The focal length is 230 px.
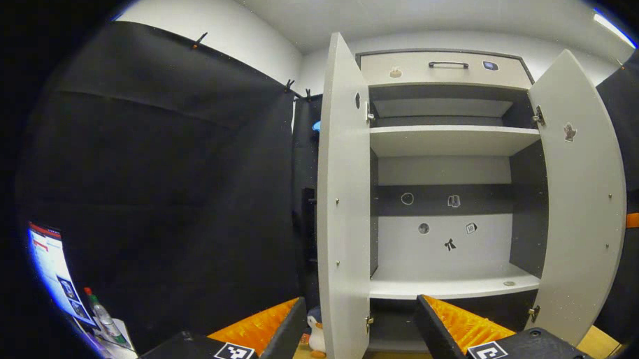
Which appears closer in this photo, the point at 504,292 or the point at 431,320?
the point at 431,320

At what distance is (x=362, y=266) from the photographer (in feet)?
1.364

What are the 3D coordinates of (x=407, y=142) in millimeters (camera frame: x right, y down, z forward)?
(233, -119, 572)

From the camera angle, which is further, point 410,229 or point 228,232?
point 228,232

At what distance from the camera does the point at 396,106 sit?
650 millimetres

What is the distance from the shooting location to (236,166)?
0.928 m

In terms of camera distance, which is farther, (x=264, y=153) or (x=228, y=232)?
(x=264, y=153)

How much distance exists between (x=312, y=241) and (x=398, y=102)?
87.7cm

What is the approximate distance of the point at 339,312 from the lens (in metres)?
0.281

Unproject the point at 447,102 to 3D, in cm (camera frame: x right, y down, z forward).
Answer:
(36.3, -27.7, 56.4)

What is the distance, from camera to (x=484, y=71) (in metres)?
0.414

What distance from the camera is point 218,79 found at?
2.658 feet

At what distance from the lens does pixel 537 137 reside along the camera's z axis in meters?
0.367

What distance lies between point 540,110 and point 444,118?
370 millimetres

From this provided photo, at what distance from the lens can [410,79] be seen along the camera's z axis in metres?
0.495

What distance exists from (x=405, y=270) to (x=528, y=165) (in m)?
0.552

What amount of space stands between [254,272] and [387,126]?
35.24 inches
